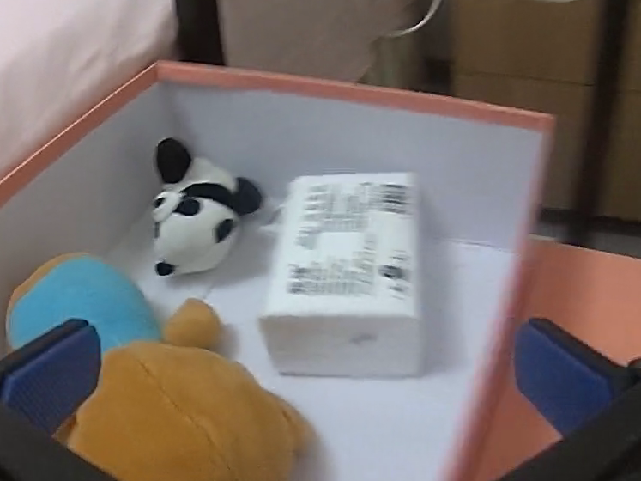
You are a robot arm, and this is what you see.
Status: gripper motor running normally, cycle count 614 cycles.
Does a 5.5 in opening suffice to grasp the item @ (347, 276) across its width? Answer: Yes
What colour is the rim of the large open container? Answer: Salmon pink
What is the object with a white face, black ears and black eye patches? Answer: It is a small panda plush toy.
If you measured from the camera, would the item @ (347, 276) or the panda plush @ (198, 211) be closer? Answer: The item @ (347, 276)
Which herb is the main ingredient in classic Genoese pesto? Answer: Basil
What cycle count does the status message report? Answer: The status message reports 614 cycles.
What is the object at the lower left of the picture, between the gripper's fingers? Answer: It is an orange-brown and blue plush toy.
